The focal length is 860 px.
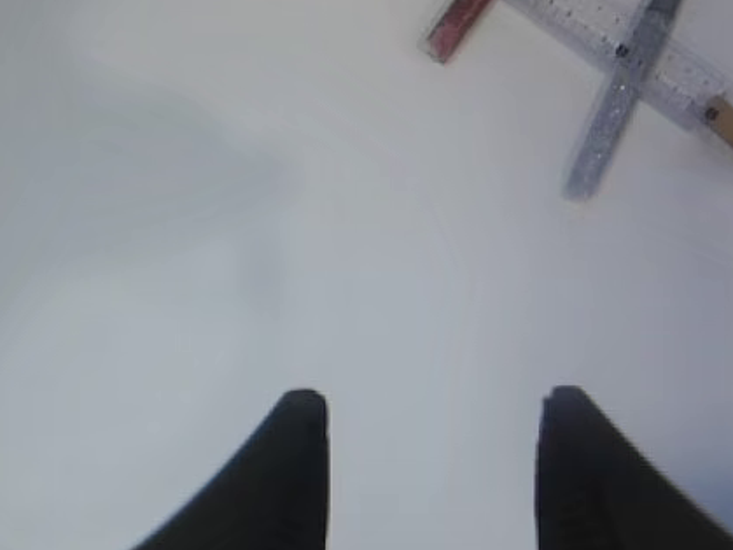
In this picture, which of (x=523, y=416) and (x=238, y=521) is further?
(x=523, y=416)

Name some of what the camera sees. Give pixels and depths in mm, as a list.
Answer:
- ruler (576,6): 398 mm

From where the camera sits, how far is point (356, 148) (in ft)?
1.309

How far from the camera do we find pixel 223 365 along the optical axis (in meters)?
0.395

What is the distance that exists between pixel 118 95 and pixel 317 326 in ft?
0.463

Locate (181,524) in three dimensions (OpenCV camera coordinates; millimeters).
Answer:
(-18, 24, 86)

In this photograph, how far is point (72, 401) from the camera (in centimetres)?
39.5

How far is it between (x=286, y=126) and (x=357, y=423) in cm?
14.0

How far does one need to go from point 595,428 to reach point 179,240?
12.48 inches

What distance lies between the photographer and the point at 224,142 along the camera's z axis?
40.0 cm

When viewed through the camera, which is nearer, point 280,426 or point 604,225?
point 280,426

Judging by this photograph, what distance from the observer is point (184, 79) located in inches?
15.82

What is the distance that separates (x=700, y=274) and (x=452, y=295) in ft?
0.381

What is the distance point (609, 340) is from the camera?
0.393 metres

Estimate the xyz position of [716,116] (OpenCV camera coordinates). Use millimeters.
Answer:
(162, -73, 388)

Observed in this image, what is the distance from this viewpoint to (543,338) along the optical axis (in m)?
0.393

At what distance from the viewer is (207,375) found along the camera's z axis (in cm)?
39.5
